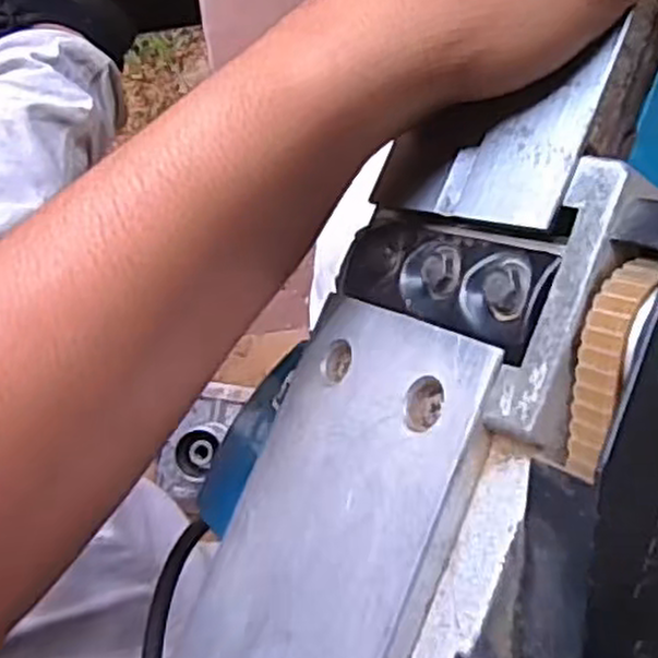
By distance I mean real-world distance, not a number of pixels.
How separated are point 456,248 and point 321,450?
65mm

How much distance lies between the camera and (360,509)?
8.08 inches

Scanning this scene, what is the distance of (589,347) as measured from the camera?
0.173 metres

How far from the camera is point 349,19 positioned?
19.1cm

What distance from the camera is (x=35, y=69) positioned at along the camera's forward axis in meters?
0.581

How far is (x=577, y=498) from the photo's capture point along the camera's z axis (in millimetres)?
166

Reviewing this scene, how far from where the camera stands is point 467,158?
8.54 inches

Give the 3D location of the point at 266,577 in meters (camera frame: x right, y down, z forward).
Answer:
(-0.016, 0.062, 0.225)

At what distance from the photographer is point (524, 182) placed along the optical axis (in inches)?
7.69

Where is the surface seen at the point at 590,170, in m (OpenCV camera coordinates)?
(0.062, -0.037, 0.183)

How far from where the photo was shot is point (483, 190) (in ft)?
0.678

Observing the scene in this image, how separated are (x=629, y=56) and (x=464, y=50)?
41 millimetres

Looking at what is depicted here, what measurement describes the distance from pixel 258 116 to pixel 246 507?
0.369 ft

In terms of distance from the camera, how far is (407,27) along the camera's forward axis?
7.34 inches

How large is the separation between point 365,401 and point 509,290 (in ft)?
0.161

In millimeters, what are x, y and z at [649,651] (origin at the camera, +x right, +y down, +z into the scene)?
(66, 65, 179)
